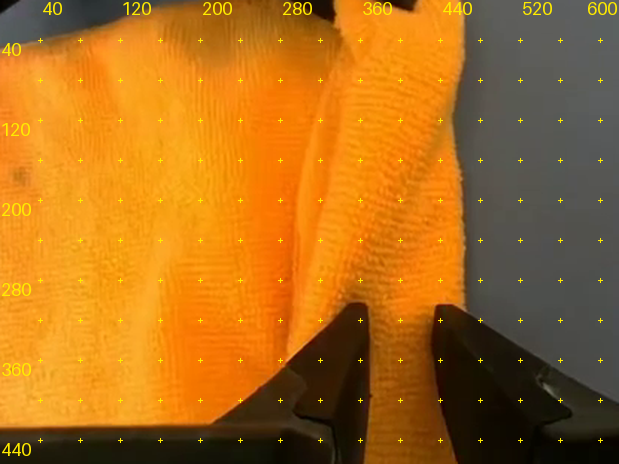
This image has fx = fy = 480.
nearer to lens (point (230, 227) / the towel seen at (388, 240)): towel seen at (388, 240)
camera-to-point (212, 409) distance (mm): 126
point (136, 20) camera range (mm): 168
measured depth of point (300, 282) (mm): 124
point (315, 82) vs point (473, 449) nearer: point (473, 449)
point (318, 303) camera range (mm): 113
